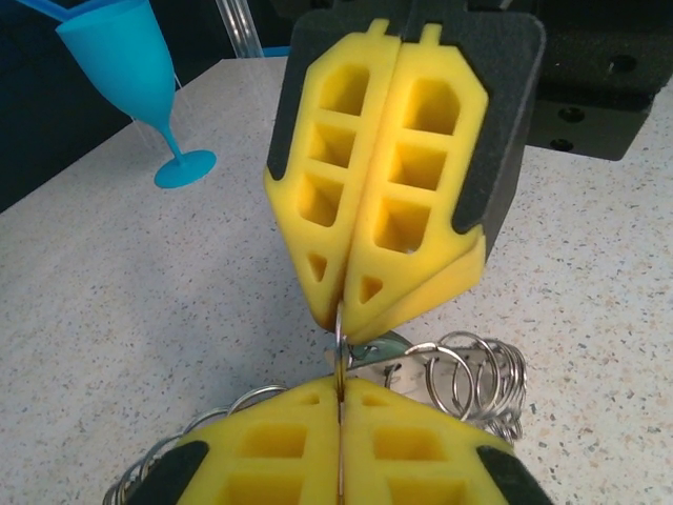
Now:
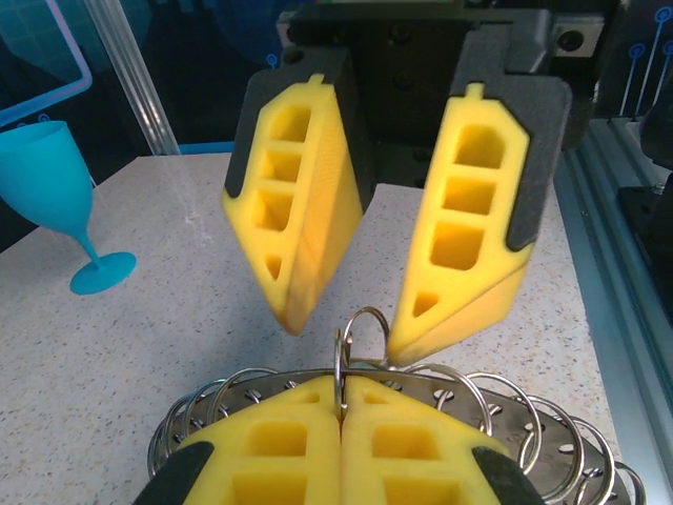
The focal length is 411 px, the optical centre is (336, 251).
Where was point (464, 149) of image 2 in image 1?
moved
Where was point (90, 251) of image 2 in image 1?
[174, 148]
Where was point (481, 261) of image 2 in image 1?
moved
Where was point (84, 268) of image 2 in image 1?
[168, 164]
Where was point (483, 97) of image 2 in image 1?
moved
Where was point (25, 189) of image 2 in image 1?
[110, 71]
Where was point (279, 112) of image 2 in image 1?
moved
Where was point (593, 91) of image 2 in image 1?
moved
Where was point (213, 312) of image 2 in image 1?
hidden
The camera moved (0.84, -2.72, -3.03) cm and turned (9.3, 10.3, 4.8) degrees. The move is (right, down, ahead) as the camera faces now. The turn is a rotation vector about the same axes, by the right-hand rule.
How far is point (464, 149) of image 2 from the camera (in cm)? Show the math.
In image 1: it moved, so can't triangulate
Estimated depth ≈ 9.6 cm
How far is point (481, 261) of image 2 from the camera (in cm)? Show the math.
In image 1: it moved, so can't triangulate
Estimated depth ≈ 8.7 cm
